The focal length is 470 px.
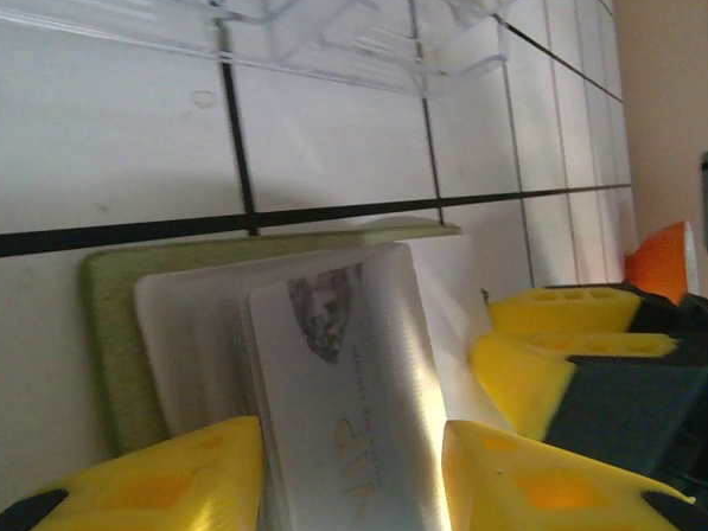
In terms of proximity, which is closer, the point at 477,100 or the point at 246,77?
the point at 246,77

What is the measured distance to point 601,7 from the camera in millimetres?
510

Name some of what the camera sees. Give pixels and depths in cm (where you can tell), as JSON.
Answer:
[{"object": "opened card holder", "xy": [103, 340], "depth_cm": 8.8}, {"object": "glossy pale credit card", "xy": [348, 423]}]

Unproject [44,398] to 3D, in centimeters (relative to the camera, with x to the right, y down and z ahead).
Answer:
(-5.5, 2.4, 8.1)

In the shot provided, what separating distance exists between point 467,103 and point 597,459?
0.528 ft

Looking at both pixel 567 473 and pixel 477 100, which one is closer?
pixel 567 473

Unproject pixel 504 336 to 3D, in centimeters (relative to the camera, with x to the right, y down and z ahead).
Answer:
(5.5, 2.6, 17.3)

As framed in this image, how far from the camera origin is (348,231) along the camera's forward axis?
149mm

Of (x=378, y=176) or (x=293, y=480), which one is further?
(x=378, y=176)

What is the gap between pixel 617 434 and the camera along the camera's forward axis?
145mm

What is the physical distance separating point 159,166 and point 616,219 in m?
0.50

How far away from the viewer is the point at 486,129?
24.2 centimetres

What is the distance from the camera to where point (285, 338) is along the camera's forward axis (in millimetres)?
97

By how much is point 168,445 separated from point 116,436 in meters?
0.02

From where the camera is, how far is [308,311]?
101 mm

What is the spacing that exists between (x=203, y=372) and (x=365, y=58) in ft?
0.40

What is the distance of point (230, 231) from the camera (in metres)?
0.11

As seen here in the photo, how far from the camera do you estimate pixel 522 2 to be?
0.987 feet
